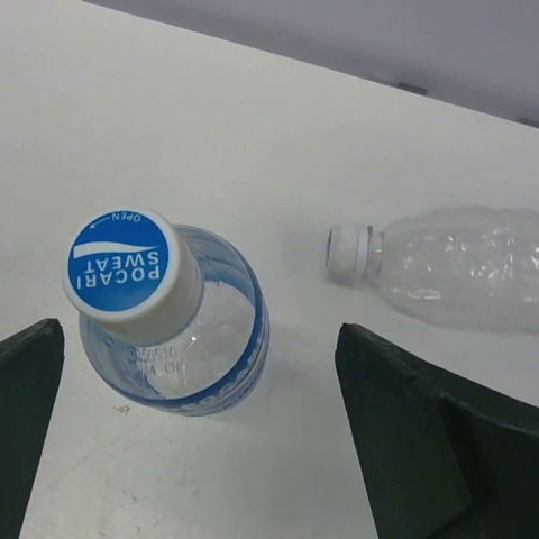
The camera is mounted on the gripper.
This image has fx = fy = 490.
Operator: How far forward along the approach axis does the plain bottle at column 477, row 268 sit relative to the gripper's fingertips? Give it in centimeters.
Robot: 11.7 cm or so.
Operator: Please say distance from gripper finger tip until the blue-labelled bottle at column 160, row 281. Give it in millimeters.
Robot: About 44 mm straight-line.
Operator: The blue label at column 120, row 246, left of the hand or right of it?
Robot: Should be left.
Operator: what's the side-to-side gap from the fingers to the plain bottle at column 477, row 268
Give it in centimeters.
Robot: About 17.6 cm right, I think.
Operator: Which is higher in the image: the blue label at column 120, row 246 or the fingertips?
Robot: The blue label at column 120, row 246 is higher in the image.
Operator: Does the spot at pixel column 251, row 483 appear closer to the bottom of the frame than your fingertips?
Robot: Yes.
